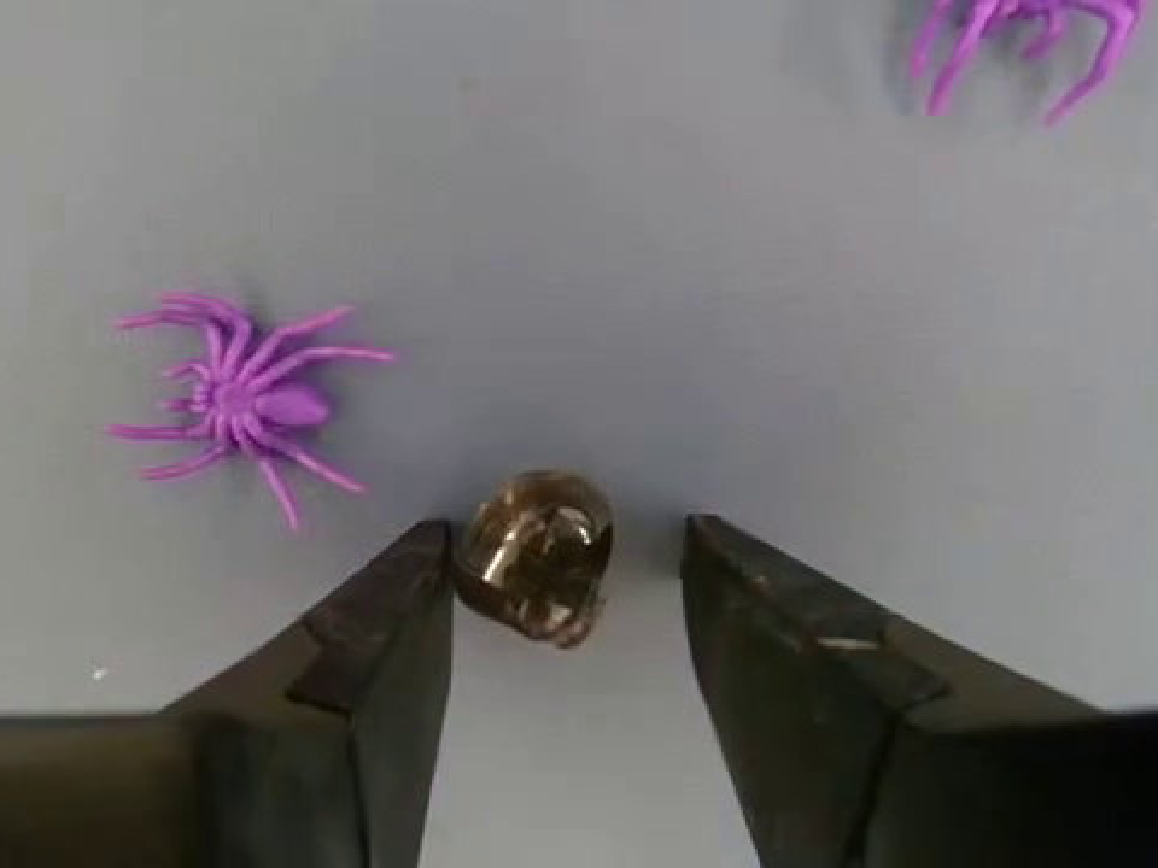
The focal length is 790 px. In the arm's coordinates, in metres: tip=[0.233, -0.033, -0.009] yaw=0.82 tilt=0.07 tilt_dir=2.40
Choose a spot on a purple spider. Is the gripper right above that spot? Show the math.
Purple spider: at (244, 406)
Where the gripper would land: (559, 568)
Error right in the picture ≈ -0.040 m
Error up in the picture ≈ 0.024 m
Picture right, in the arm's axes = (cos(yaw), sin(yaw)) = (cos(0.82), sin(0.82)) = (0.682, 0.731)
Picture up, in the arm's axes = (-sin(yaw), cos(yaw)) = (-0.731, 0.682)
Move = error right × picture right + error up × picture up = -0.040 × (0.682, 0.731) + 0.024 × (-0.731, 0.682) = (-0.045, -0.013) m
Goal = tip + move = (0.233, -0.033) + (-0.045, -0.013) = (0.188, -0.046) m
Length of the move = √((-0.045)² + (-0.013)²) = 0.047 m
Lined up (within 0.02 m)? 0.047 ≥ 0.02, so no
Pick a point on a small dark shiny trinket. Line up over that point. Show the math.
Small dark shiny trinket: at (534, 546)
Where the gripper would land: (559, 568)
Error right in the picture ≈ -0.005 m
Error up in the picture ≈ 0.007 m
Picture right, in the arm's axes = (cos(yaw), sin(yaw)) = (cos(0.82), sin(0.82)) = (0.682, 0.731)
Picture up, in the arm's axes = (-sin(yaw), cos(yaw)) = (-0.731, 0.682)
Move = error right × picture right + error up × picture up = -0.005 × (0.682, 0.731) + 0.007 × (-0.731, 0.682) = (-0.009, 0.001) m
Goal = tip + move = (0.233, -0.033) + (-0.009, 0.001) = (0.224, -0.032) m
Length of the move = √((-0.009)² + 0.001²) = 0.009 m
Lined up before the move (within 0.02 m)? 0.009 < 0.02, so yes
